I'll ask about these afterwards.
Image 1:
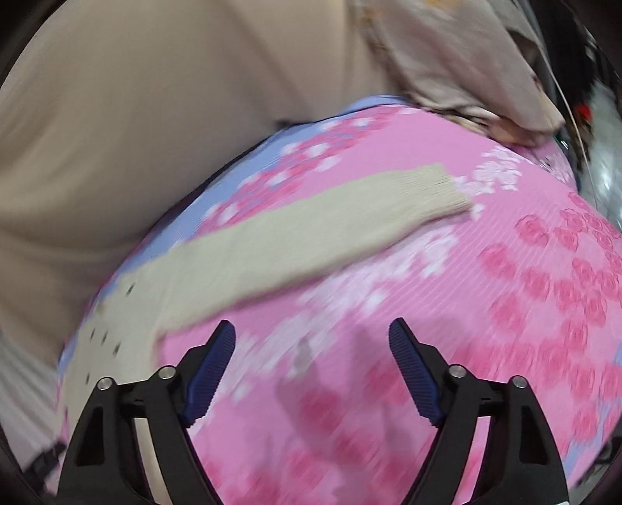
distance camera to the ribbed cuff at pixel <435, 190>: 0.253 metres
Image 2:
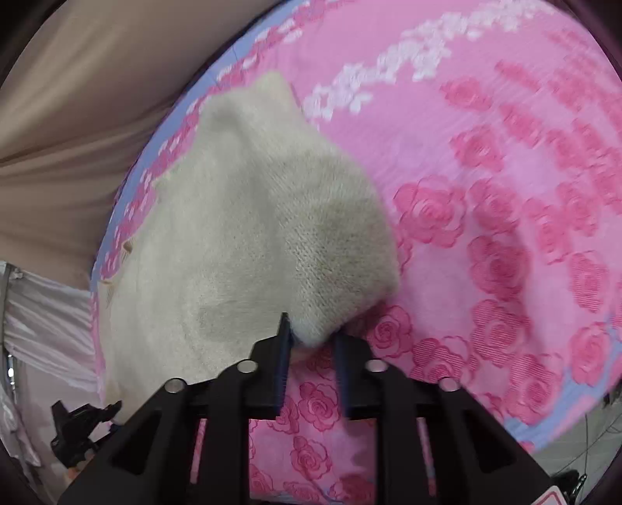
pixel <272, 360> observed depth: 0.082 metres
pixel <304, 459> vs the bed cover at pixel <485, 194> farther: pixel <304, 459>
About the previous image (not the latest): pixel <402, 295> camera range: 0.203 metres
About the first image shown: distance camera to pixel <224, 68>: 0.335 metres
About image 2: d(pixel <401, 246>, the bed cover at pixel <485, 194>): 0.056 metres
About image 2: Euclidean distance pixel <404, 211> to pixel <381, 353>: 0.075 metres
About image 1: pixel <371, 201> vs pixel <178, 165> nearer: pixel <371, 201>
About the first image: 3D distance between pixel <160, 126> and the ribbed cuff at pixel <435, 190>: 0.502 metres
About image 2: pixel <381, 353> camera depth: 0.114 metres
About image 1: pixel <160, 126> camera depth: 0.357 metres
